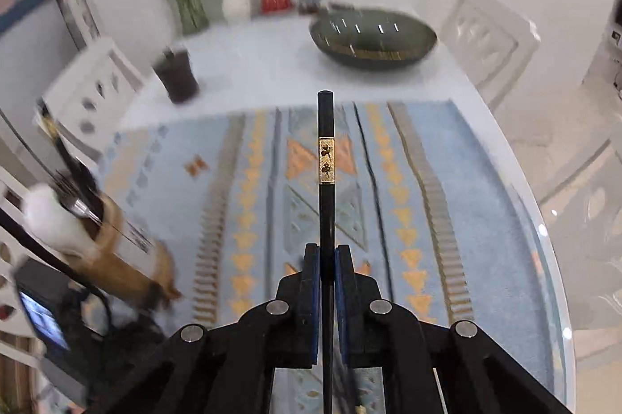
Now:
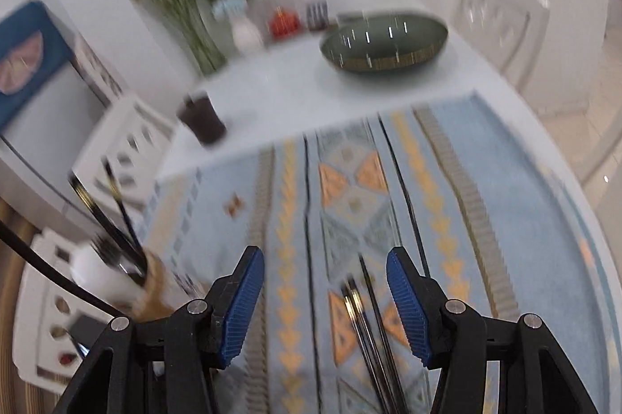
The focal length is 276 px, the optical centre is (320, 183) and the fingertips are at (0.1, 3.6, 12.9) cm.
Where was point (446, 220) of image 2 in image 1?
[409, 211]
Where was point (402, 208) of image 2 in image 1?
[367, 193]
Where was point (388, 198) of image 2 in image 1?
[355, 181]
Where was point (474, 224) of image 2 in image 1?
[436, 219]
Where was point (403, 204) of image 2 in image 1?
[369, 189]
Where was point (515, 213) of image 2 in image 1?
[474, 216]
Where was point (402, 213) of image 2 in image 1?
[367, 197]
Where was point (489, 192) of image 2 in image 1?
[452, 192]
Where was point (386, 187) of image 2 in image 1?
[353, 171]
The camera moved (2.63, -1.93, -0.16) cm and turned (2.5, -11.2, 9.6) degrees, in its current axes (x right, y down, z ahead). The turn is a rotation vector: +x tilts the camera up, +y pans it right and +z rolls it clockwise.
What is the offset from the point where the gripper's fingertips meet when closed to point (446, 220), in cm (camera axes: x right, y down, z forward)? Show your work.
In image 1: (409, 211)
Lens distortion: too large to triangulate
Estimated depth ≈ 29.2 cm
Right of the camera ≈ 14.5 cm
Down from the camera ≈ 4.3 cm
Offset = (right, down, depth) - fingertips = (14.5, 4.3, 29.2) - (0.1, 3.6, 12.9) = (14.4, 0.7, 16.3) cm
If I closed now, would that point be between the fingertips? no
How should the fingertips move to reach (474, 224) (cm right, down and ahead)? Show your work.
In image 1: (436, 219)
Lens distortion: too large to triangulate
Estimated depth ≈ 27.7 cm
Right of the camera ≈ 17.6 cm
Down from the camera ≈ 4.6 cm
Offset = (right, down, depth) - fingertips = (17.6, 4.6, 27.7) - (0.1, 3.6, 12.9) = (17.5, 1.0, 14.8) cm
If I closed now, would that point be between the fingertips? no
